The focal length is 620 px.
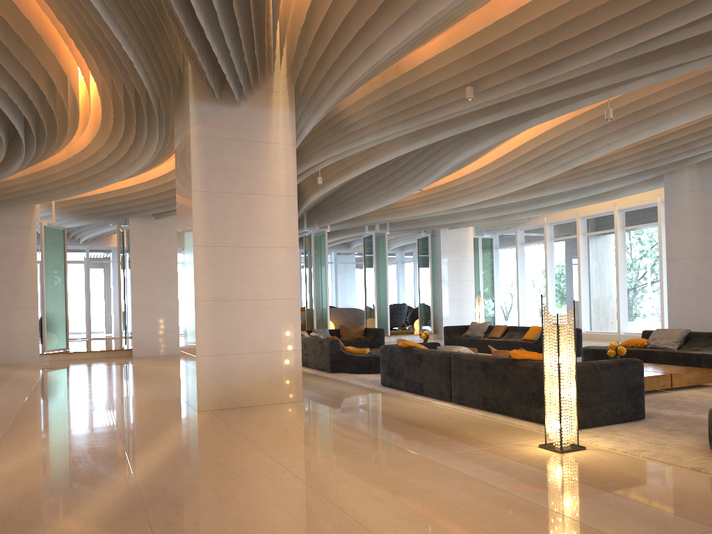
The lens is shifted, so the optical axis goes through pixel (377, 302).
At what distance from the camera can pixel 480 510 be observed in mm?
3401

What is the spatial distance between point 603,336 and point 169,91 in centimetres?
1313

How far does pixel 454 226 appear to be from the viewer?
62.7ft

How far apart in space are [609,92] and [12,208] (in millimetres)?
12598

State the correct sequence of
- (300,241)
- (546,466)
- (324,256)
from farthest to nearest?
(300,241) > (324,256) > (546,466)

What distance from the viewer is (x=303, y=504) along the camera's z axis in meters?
3.59

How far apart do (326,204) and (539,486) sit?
13860 millimetres

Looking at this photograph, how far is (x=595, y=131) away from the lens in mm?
9691

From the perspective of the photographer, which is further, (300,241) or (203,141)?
(300,241)

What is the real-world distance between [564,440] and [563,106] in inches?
184

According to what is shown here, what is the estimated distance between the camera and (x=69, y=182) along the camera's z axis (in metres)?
11.9

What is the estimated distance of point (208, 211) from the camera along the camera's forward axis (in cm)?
705

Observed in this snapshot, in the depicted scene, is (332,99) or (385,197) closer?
(332,99)

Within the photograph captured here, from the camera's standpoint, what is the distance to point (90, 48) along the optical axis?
251 inches

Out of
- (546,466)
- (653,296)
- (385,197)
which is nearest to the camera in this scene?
(546,466)

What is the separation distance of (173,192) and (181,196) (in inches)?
249

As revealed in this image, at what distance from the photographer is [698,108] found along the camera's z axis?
7974mm

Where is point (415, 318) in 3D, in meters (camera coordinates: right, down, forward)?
(1.47, 0.60, 23.79)

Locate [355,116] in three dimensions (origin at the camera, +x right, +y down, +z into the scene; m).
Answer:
(-0.31, -2.63, 8.70)

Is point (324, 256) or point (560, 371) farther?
point (324, 256)

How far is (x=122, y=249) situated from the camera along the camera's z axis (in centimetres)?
1641

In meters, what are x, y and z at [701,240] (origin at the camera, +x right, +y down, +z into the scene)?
(6.00, -1.14, 11.40)

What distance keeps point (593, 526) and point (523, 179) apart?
1017 cm
